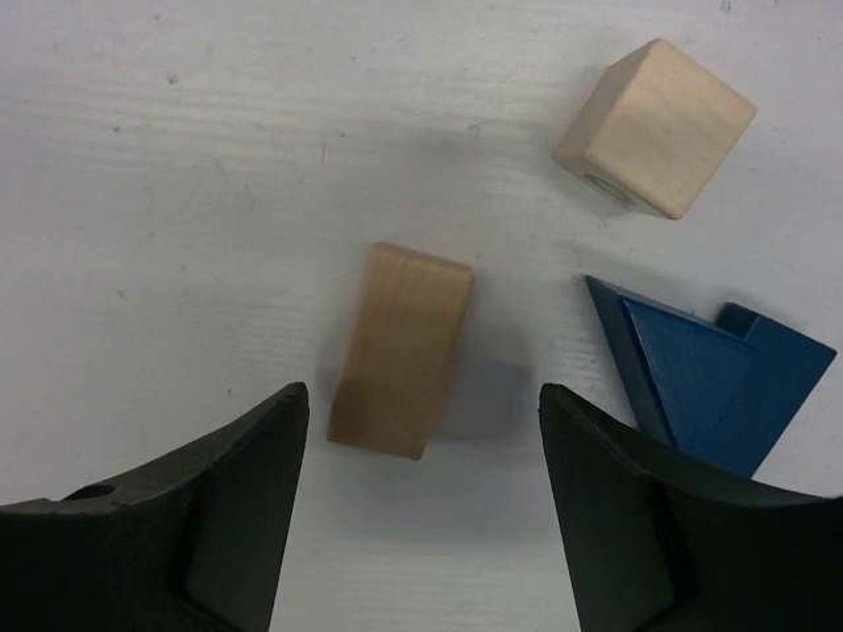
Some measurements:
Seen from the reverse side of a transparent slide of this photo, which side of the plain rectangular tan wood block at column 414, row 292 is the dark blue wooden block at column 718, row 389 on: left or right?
left
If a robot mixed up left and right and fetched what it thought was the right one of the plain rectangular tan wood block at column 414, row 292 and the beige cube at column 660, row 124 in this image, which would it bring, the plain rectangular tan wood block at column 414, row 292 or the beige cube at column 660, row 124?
the plain rectangular tan wood block
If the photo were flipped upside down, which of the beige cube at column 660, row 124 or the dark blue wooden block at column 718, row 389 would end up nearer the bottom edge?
the beige cube
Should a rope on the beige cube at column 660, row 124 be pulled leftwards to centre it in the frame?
yes
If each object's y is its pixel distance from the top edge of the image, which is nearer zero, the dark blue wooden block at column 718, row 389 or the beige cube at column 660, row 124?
the beige cube
